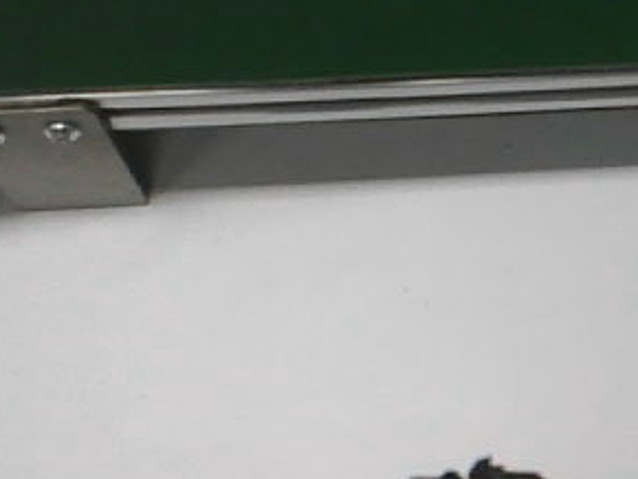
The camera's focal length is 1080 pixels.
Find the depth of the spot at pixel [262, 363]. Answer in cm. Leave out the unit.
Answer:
30.1
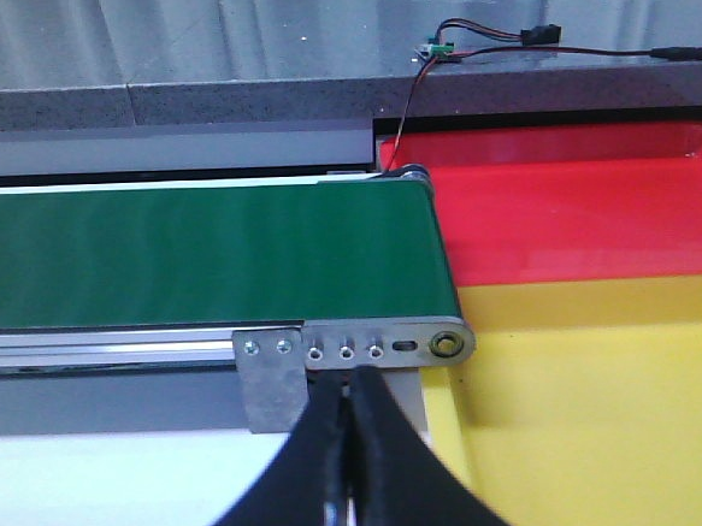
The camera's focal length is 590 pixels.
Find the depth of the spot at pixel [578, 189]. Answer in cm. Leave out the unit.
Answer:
53.8
